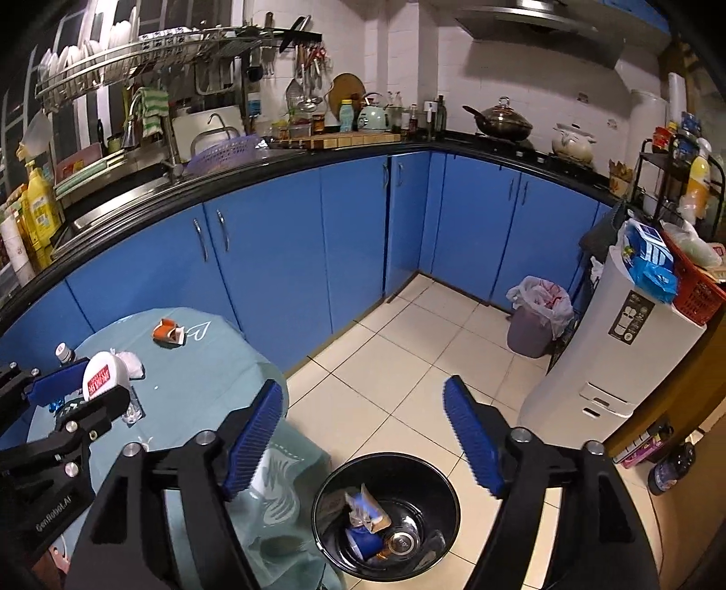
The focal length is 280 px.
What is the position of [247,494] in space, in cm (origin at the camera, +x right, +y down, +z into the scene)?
(-12.3, 19.8, 23.0)

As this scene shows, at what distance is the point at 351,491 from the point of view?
1.526ft

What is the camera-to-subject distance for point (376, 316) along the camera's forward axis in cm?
136.7

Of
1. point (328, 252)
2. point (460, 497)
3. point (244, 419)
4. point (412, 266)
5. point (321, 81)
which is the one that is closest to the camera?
point (244, 419)

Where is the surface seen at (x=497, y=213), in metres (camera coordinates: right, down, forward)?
(0.627, -0.442, 1.129)

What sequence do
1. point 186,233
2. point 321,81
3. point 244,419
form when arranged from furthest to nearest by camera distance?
point 321,81, point 186,233, point 244,419

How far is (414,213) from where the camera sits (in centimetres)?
129.8

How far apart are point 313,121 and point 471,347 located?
1327 millimetres

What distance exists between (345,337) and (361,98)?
1.33 metres

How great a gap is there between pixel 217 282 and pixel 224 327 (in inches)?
11.40

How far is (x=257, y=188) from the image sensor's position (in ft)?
2.08

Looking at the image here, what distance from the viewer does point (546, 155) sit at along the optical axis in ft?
3.35

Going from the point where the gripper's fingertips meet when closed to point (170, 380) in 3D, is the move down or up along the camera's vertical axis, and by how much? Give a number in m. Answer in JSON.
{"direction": "down", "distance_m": 0.071}

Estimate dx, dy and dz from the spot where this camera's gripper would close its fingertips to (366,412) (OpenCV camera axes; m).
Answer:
(0.013, 0.338, 0.833)

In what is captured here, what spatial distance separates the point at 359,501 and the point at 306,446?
18.8 cm

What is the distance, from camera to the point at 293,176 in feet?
2.30

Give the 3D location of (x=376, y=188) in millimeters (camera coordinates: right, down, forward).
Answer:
(55, -465, 1006)

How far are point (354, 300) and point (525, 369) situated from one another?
0.85 m

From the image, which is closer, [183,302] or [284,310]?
[183,302]

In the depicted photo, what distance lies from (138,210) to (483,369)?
51.33 inches

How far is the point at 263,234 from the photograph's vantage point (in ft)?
2.34

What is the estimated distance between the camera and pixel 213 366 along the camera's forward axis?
363 millimetres

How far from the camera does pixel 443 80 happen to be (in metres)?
1.30

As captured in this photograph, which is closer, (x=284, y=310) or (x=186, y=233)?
(x=186, y=233)

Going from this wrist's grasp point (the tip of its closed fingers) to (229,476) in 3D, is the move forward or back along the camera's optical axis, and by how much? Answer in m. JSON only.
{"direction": "back", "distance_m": 0.070}

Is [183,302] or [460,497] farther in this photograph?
[460,497]

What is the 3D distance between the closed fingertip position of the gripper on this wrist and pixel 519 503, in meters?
0.09
